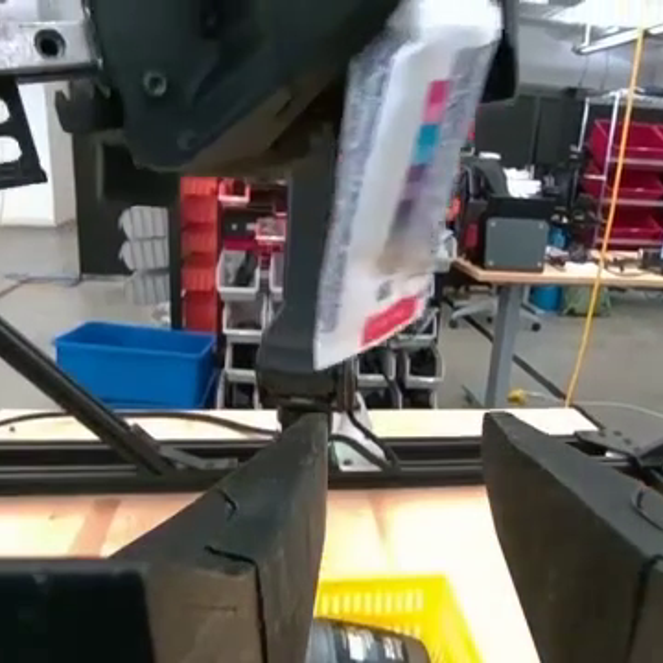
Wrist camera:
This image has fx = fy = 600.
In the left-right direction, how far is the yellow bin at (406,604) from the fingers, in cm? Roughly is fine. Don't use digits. right three centimetres
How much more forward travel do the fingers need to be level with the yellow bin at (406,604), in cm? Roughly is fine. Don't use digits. twenty-one centimetres
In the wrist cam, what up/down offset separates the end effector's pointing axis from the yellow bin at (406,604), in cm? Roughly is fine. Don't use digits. down twenty-five centimetres
